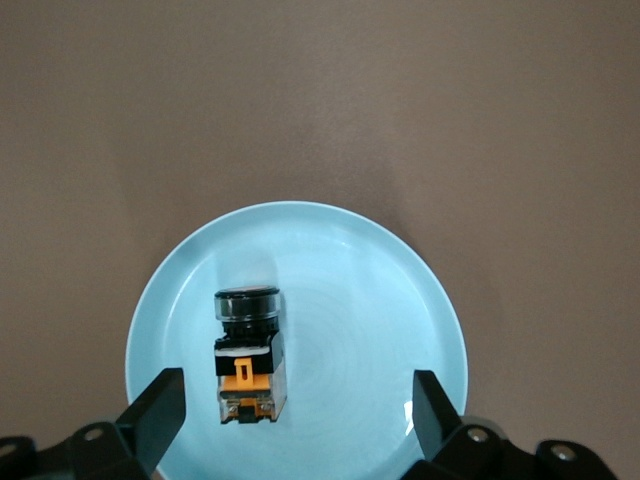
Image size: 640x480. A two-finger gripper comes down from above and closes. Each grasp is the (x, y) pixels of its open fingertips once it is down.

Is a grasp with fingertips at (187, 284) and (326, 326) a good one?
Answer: Yes

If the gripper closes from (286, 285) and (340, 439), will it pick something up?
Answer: No

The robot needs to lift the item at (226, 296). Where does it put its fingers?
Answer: [[210, 346], [302, 346]]

